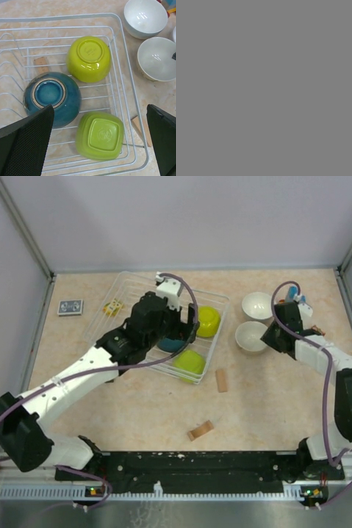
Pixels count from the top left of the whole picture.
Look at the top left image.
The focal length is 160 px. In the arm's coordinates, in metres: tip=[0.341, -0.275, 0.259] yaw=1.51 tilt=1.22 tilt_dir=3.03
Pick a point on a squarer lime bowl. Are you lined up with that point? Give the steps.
Squarer lime bowl: at (100, 135)
Spot straight below the gripper: (89, 127)
Gap right in the picture ≈ 0.022 m
Gap up in the picture ≈ -0.015 m
Picture right, in the arm's axes = (cos(yaw), sin(yaw)) = (cos(1.51), sin(1.51)) = (0.061, 0.998)
Picture up, in the arm's axes = (-sin(yaw), cos(yaw)) = (-0.998, 0.061)
Move = gap right × picture right + gap up × picture up = 0.022 × (0.061, 0.998) + (-0.015) × (-0.998, 0.061) = (0.016, 0.021) m
Target = tip + move = (0.341, -0.275) + (0.016, 0.021) = (0.357, -0.254) m
Length of the move = √(0.016² + 0.021²) = 0.026 m
Lined up (within 0.02 m)? 0.026 ≥ 0.02, so no
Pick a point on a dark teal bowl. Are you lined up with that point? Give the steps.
Dark teal bowl: at (52, 96)
Spot straight below the gripper: (89, 127)
Gap right in the picture ≈ -0.069 m
Gap up in the picture ≈ 0.052 m
Picture right, in the arm's axes = (cos(yaw), sin(yaw)) = (cos(1.51), sin(1.51)) = (0.061, 0.998)
Picture up, in the arm's axes = (-sin(yaw), cos(yaw)) = (-0.998, 0.061)
Move = gap right × picture right + gap up × picture up = -0.069 × (0.061, 0.998) + 0.052 × (-0.998, 0.061) = (-0.056, -0.066) m
Target = tip + move = (0.341, -0.275) + (-0.056, -0.066) = (0.285, -0.341) m
Length of the move = √((-0.056)² + (-0.066)²) = 0.087 m
Lined up (within 0.02 m)? 0.087 ≥ 0.02, so no
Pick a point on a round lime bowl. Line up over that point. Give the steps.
Round lime bowl: at (89, 59)
Spot straight below the gripper: (89, 127)
Gap right in the picture ≈ -0.004 m
Gap up in the picture ≈ 0.142 m
Picture right, in the arm's axes = (cos(yaw), sin(yaw)) = (cos(1.51), sin(1.51)) = (0.061, 0.998)
Picture up, in the arm's axes = (-sin(yaw), cos(yaw)) = (-0.998, 0.061)
Move = gap right × picture right + gap up × picture up = -0.004 × (0.061, 0.998) + 0.142 × (-0.998, 0.061) = (-0.142, 0.005) m
Target = tip + move = (0.341, -0.275) + (-0.142, 0.005) = (0.199, -0.270) m
Length of the move = √((-0.142)² + 0.005²) = 0.142 m
Lined up to begin with (within 0.02 m)? 0.142 ≥ 0.02, so no
